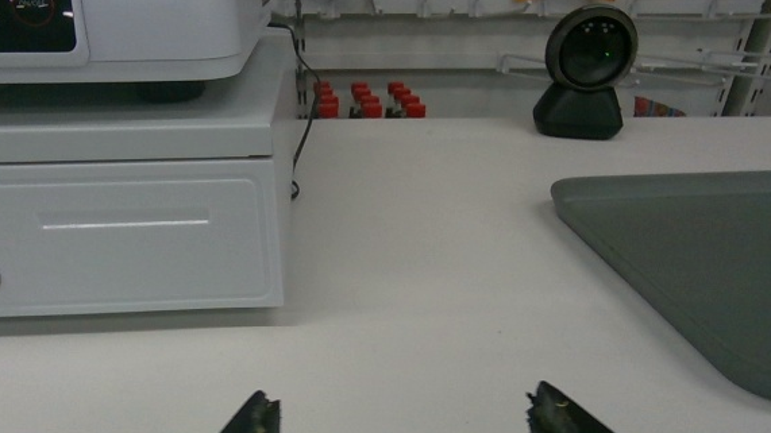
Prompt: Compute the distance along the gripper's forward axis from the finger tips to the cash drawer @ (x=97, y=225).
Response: 6.4in

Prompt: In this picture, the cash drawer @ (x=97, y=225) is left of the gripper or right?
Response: Left

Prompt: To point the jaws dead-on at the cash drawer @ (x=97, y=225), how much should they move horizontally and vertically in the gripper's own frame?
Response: Left: 5.0in, down: 1.5in

